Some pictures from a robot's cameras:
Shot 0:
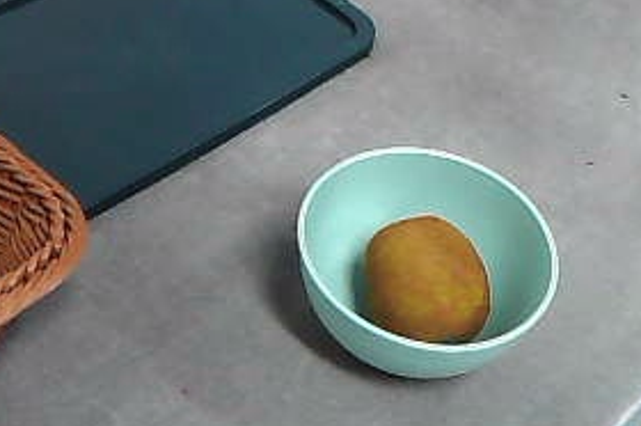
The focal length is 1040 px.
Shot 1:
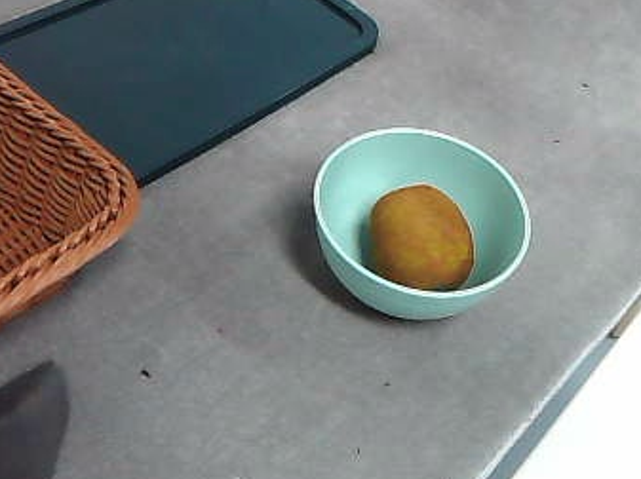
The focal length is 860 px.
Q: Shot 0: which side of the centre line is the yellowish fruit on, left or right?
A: Right.
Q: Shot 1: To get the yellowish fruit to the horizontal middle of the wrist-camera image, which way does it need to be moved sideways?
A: Left.
